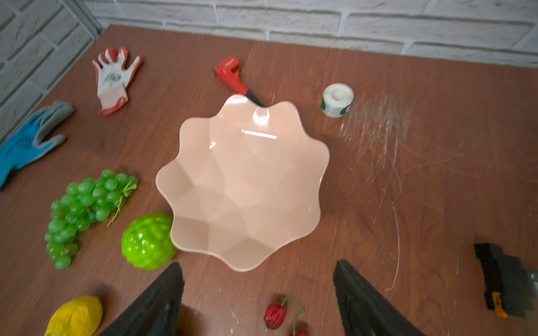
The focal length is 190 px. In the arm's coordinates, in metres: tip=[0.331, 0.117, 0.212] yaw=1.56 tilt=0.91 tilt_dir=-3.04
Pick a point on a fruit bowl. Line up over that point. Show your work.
Fruit bowl: at (261, 116)
Going straight down, the gripper lands at: (276, 262)
Gap right in the picture ≈ -0.017 m
Gap up in the picture ≈ 0.220 m
Picture right, in the arm's axes = (cos(yaw), sin(yaw)) = (cos(1.56), sin(1.56)) = (0.011, 1.000)
Picture up, in the arm's axes = (-sin(yaw), cos(yaw)) = (-1.000, 0.011)
Move = gap right × picture right + gap up × picture up = -0.017 × (0.011, 1.000) + 0.220 × (-1.000, 0.011) = (-0.220, -0.015) m
Goal = tip + move = (0.331, 0.117) + (-0.220, -0.015) = (0.111, 0.102) m
Length of the move = √((-0.220)² + (-0.015)²) = 0.221 m
Already lined up (within 0.02 m)? 0.221 ≥ 0.02, so no
